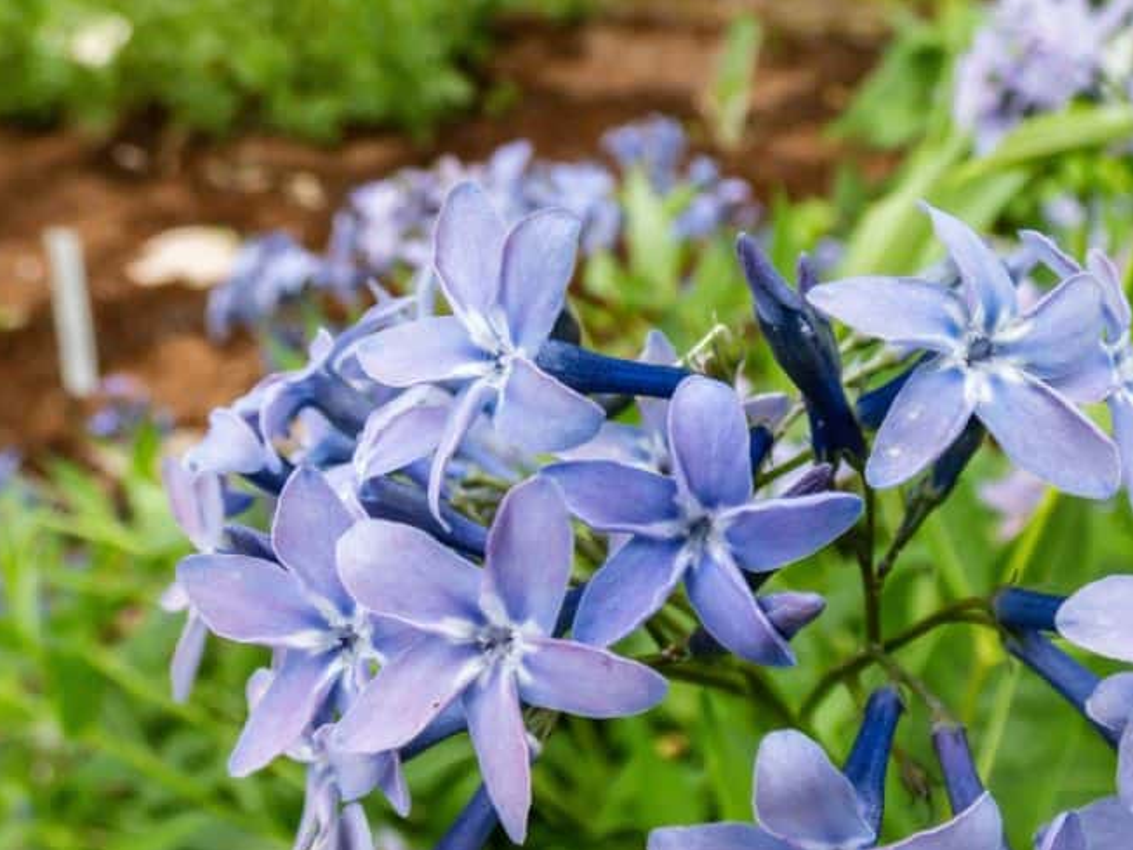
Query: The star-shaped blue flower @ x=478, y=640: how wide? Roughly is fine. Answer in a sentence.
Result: To grasp the star-shaped blue flower @ x=478, y=640, the gripper must open about 0.02 meters.
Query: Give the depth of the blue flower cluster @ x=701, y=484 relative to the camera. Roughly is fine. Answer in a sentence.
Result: Looking through the camera, the blue flower cluster @ x=701, y=484 is about 0.12 meters away.
